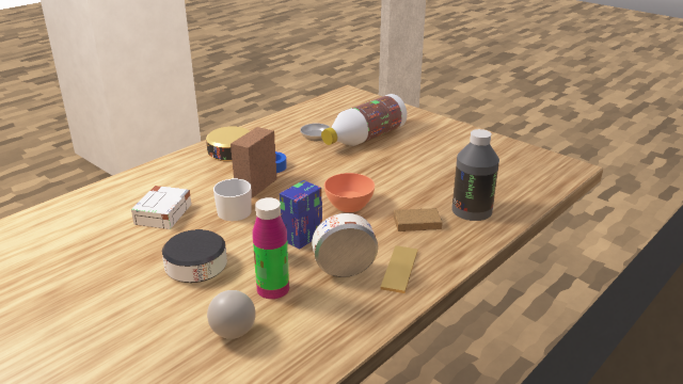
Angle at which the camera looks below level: 30 degrees
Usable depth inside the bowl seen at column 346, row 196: 1.1 in
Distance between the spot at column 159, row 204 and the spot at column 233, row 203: 4.5 in
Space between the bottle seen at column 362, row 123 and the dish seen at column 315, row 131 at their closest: 0.6 in
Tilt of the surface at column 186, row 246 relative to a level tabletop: 0 degrees
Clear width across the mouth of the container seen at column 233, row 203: 2.1 in
